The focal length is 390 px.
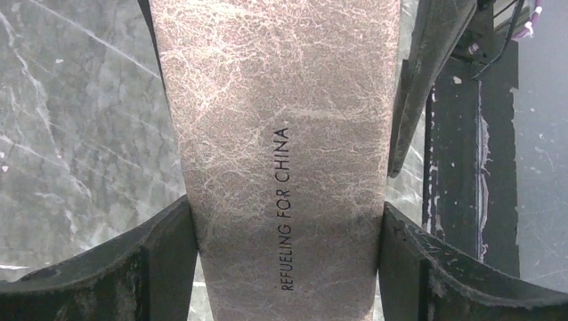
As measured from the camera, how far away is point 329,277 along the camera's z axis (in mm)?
135

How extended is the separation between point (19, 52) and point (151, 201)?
0.157 metres

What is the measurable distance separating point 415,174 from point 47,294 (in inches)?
14.69

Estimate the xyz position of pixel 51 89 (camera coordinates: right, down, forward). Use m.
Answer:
(-0.185, -0.057, 0.314)

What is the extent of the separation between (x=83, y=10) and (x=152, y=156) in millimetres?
140

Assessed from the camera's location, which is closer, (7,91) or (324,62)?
(324,62)

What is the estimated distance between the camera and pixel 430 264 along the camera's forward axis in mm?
82

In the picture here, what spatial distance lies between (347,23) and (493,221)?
0.386 metres

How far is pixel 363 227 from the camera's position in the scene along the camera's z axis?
0.402 ft

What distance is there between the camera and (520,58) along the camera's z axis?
0.464 meters

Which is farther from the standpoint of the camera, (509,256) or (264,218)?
(509,256)

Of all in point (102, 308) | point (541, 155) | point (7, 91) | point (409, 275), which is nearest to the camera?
point (102, 308)

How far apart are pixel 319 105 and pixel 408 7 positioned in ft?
1.272

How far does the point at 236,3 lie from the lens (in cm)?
9.6

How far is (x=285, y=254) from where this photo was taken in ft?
0.436

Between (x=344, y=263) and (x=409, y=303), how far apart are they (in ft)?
0.128

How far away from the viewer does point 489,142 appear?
0.421m

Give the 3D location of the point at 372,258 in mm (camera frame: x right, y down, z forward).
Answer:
(30, 33, 129)

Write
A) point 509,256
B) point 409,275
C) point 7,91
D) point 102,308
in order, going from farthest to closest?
point 509,256 → point 7,91 → point 409,275 → point 102,308

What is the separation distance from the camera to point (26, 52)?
315 mm

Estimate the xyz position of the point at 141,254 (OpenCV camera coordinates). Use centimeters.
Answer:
(-3.3, 2.2, 9.2)

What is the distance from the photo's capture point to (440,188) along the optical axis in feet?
1.296

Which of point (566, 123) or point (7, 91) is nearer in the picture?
point (7, 91)
